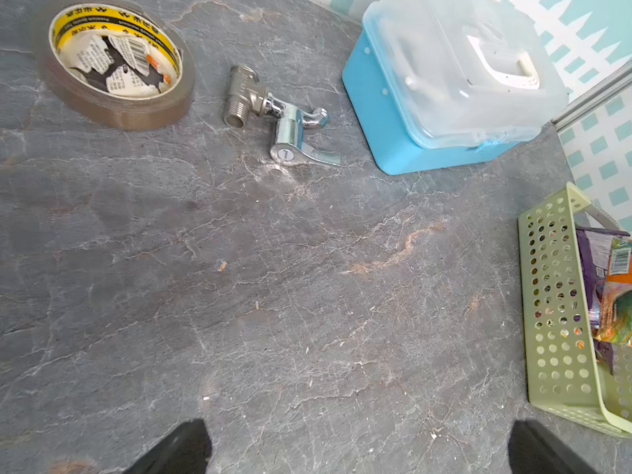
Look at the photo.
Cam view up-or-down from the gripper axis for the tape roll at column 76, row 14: Up.
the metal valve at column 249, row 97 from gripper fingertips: 28.6 cm.
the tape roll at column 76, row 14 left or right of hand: Left.
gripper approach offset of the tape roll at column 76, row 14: 22.4 cm.
